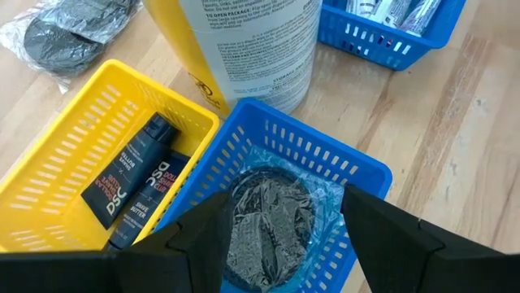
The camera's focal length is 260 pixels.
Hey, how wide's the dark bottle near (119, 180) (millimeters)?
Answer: 33 mm
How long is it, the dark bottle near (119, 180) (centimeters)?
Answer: 10.0 cm
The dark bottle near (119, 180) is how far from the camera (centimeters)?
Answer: 21.9 cm
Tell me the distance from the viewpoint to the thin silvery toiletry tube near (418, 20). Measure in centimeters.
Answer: 23.0 cm
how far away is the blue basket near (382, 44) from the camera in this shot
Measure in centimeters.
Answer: 21.3 cm
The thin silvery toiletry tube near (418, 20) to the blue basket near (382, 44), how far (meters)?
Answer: 0.051 m
